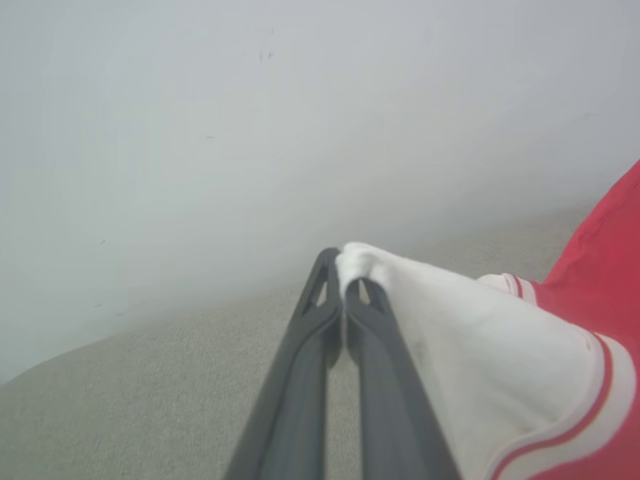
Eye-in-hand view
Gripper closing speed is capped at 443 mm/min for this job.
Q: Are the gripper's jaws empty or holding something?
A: The jaws are holding something between their tips.
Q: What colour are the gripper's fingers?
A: The gripper's fingers are dark grey.
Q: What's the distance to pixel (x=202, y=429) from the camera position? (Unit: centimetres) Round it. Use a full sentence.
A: Pixel (x=202, y=429) appears at a camera distance of 30 cm.
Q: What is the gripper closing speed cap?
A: The gripper closing speed is capped at 443 mm/min.
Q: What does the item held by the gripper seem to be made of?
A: It seems to be made of fabric.
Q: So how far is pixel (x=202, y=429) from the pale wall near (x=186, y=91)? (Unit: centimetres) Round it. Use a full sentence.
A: The actual distance between pixel (x=202, y=429) and the pale wall near (x=186, y=91) is close to 43 cm.
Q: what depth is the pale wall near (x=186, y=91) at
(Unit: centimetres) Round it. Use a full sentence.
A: The distance between the lens and the pale wall near (x=186, y=91) is 51 cm.
